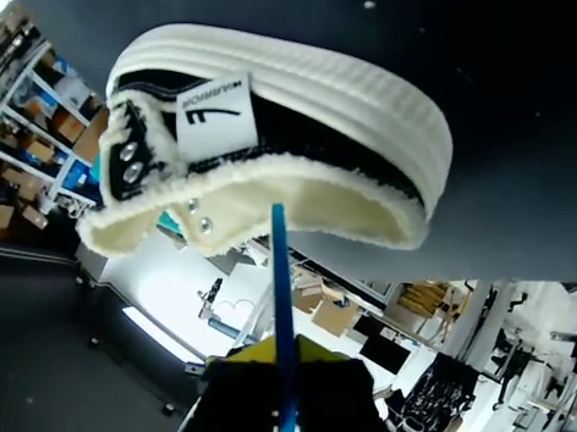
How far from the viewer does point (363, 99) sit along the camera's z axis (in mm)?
85

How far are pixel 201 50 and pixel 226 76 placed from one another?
1.21 inches

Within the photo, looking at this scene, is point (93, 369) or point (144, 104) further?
point (93, 369)

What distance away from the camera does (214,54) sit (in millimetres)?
104

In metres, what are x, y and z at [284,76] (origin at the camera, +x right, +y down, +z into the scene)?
(-0.001, -0.057, 0.093)

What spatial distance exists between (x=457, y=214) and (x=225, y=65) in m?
0.155

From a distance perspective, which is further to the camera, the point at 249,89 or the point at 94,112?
the point at 94,112

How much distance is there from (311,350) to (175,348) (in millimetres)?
4058

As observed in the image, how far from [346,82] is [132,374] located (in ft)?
14.379

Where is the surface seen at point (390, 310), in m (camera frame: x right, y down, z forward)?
(1.342, 1.210, 2.994)

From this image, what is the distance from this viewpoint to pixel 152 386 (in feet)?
9.176

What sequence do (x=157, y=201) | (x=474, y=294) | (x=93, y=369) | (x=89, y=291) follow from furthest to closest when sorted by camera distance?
(x=89, y=291), (x=93, y=369), (x=474, y=294), (x=157, y=201)

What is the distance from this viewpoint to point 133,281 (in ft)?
11.621

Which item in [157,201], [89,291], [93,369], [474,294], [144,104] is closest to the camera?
[157,201]

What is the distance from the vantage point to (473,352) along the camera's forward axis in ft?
3.975

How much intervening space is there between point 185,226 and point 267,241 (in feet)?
4.499

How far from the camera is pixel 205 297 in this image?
197.0cm

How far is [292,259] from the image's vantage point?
1.478 m

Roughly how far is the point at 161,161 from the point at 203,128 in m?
0.023

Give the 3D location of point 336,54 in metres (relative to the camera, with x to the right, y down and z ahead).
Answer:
(0.020, -0.069, 0.091)

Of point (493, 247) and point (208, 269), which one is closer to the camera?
point (493, 247)

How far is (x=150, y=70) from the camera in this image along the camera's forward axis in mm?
119

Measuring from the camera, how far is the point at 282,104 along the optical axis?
3.67 inches
